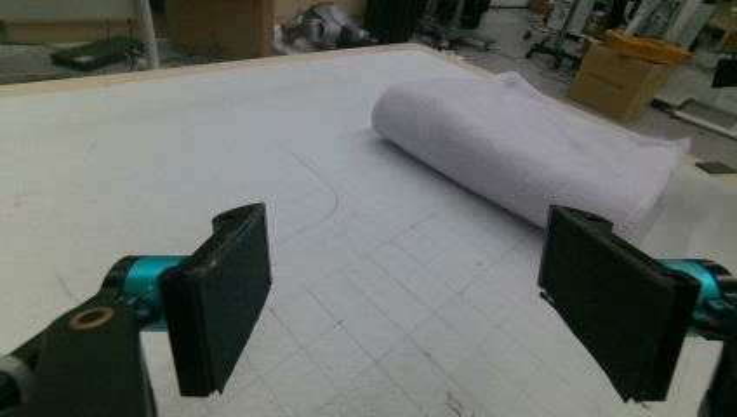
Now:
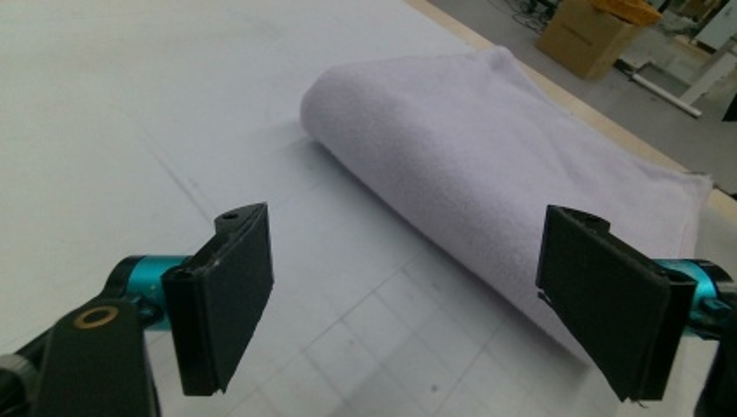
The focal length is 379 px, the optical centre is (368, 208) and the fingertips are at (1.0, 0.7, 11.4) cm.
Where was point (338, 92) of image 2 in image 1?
[396, 100]
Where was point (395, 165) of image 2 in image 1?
[439, 138]
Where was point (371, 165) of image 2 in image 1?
[422, 141]
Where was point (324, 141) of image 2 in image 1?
[389, 135]
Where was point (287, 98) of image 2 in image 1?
[359, 117]
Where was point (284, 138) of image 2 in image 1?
[361, 137]
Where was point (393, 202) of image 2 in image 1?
[440, 165]
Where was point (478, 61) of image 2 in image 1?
[495, 82]
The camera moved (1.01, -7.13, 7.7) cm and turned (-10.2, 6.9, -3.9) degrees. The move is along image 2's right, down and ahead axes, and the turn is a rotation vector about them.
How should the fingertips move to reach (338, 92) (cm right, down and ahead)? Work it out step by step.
In image 1: (396, 100)
Lens distortion: small
Corrected for the turn = (396, 100) rotated by (10.2, -6.9, 3.9) degrees = (361, 23)
Parallax in y = 23 - 92 = -69 px
Pixels from centre = 23 - 208 = -185 px
Depth = (focal length × move down - pixels from centre × move ahead) / parallax = (379 × (-7.13) - (-185) × 7.7) / (-69) = (-2702.27 - (-1424.5)) / (-69) = -1277.77 / (-69) = 18.5 cm
Right of the camera = (x - centre x) × depth / focal length = (338 - 368) × 18.5 / 379 = -1.5 cm
Down from the camera = (y - centre y) × depth / focal length = (92 - 208) × 18.5 / 379 = -5.7 cm
From the fingertips = (right, down, depth) - fingertips = (-1.5, -5.7, 18.5) - (1.0, 0.7, 11.4) = (-2.5, -6.4, 7.1) cm
Is that point where the fingertips would close? no
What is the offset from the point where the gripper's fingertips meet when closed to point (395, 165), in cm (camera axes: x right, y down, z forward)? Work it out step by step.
In image 1: (439, 138)
Lens distortion: small
Corrected for the turn = (439, 138) rotated by (10.2, -6.9, 3.9) degrees = (402, 71)
Parallax in y = 71 - 165 = -94 px
Pixels from centre = 71 - 208 = -137 px
Depth = (focal length × move down - pixels from centre × move ahead) / parallax = (379 × (-7.13) - (-137) × 7.7) / (-94) = (-2702.27 - (-1054.9)) / (-94) = -1647.37 / (-94) = 17.5 cm
Right of the camera = (x - centre x) × depth / focal length = (395 - 368) × 17.5 / 379 = 1.2 cm
Down from the camera = (y - centre y) × depth / focal length = (165 - 208) × 17.5 / 379 = -2.0 cm
From the fingertips = (right, down, depth) - fingertips = (1.2, -2.0, 17.5) - (1.0, 0.7, 11.4) = (0.2, -2.7, 6.1) cm
Is that point where the fingertips would close? no
